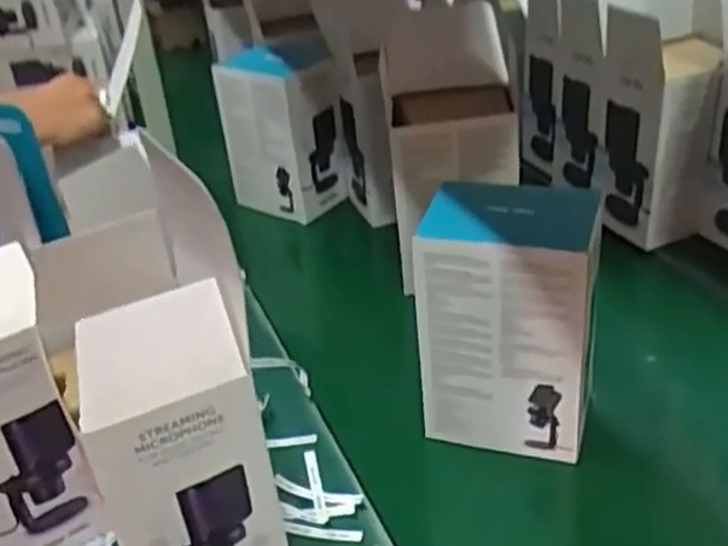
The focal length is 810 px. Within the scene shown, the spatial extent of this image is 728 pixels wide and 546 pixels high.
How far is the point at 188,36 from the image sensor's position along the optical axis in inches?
80.91

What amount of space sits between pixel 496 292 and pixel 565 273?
0.211ft

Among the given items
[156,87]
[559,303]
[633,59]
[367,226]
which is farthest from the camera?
[156,87]

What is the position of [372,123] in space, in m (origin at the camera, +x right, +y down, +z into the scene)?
(0.012, -0.206, 1.126)

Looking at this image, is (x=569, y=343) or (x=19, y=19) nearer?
(x=569, y=343)

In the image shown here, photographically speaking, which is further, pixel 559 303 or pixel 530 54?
pixel 530 54

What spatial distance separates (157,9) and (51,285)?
5.332 feet

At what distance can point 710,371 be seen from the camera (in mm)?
894

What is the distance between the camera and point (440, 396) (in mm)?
785

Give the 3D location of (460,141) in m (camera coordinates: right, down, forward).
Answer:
(0.113, -0.153, 0.955)

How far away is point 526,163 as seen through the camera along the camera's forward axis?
52.72 inches

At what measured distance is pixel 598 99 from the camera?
1.10m

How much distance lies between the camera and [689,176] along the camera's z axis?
1027mm

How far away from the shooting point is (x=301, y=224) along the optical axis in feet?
4.12

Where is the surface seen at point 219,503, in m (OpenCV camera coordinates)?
(-0.104, 0.164, 0.581)

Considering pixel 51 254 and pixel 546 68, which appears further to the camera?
pixel 546 68

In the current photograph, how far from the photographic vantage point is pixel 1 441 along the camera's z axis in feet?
2.11

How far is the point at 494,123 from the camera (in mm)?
933

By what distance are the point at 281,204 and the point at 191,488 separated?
761 millimetres

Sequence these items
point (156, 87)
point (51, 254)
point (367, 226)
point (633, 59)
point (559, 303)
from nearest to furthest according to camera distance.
point (51, 254), point (559, 303), point (633, 59), point (367, 226), point (156, 87)

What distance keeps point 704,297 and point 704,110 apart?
227 millimetres

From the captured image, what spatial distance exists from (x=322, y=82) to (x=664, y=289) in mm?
548

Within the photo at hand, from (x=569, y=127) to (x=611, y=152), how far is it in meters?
0.08
